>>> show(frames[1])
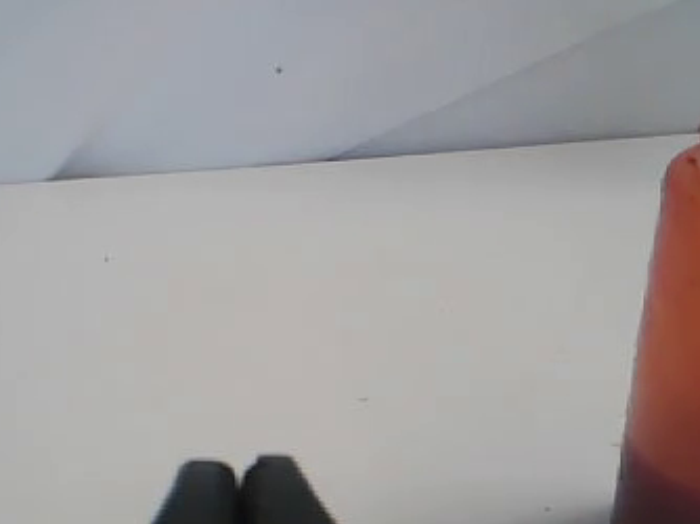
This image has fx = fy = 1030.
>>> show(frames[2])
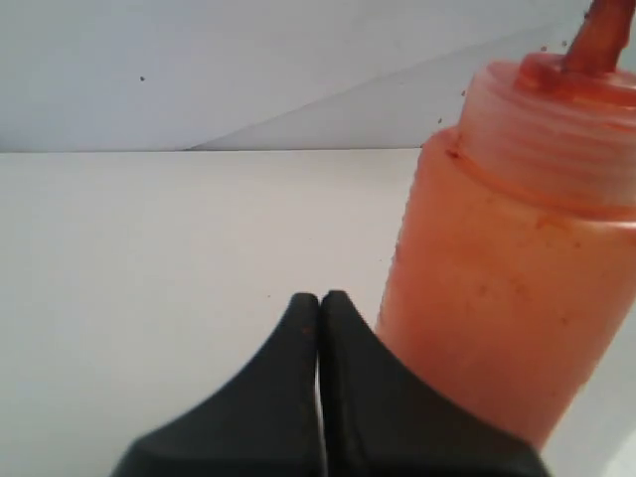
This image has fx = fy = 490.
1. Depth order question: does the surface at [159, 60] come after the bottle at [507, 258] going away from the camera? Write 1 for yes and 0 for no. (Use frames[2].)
1
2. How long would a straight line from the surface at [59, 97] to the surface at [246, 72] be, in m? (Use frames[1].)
0.124 m
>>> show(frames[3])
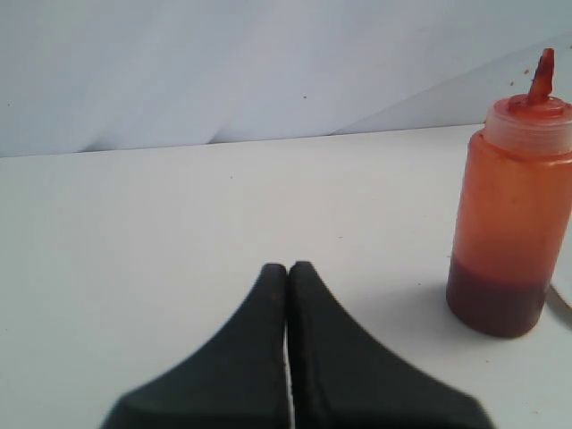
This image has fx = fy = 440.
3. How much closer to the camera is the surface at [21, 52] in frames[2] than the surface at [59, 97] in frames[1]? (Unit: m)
0.287 m
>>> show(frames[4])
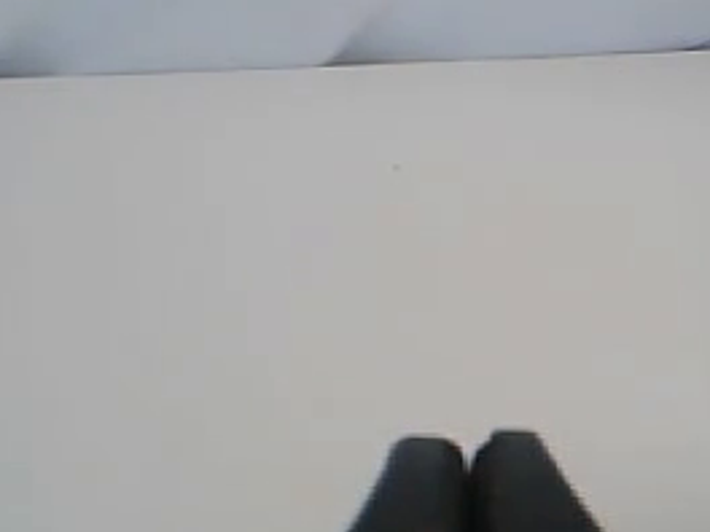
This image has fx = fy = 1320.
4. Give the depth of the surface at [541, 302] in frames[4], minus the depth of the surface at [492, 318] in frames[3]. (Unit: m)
0.165 m
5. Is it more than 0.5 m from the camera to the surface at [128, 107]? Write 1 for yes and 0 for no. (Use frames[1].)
1
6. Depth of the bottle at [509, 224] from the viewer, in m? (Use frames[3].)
0.289 m
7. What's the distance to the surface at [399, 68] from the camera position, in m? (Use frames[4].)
0.699 m
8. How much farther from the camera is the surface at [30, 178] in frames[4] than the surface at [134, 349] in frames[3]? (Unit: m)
0.277 m
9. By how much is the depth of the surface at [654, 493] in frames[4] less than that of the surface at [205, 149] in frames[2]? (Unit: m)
0.082 m
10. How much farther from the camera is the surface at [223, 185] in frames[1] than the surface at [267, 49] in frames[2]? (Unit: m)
0.237 m
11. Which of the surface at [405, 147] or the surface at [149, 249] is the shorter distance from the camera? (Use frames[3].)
the surface at [149, 249]
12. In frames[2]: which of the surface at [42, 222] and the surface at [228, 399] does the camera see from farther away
the surface at [42, 222]
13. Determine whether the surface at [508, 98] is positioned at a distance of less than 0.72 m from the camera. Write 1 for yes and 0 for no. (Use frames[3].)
1
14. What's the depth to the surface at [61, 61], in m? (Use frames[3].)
0.631 m
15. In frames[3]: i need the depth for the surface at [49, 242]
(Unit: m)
0.489 m
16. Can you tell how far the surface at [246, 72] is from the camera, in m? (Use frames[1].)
0.679 m
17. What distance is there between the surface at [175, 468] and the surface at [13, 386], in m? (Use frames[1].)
0.104 m
